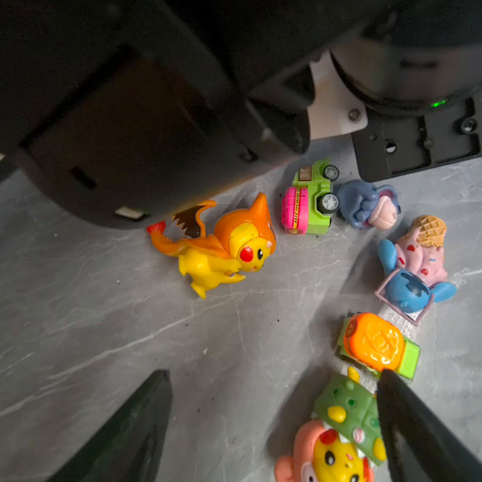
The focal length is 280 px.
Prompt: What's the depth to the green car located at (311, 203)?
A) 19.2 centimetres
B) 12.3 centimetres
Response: A)

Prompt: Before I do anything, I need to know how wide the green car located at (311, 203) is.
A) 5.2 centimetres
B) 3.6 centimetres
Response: B)

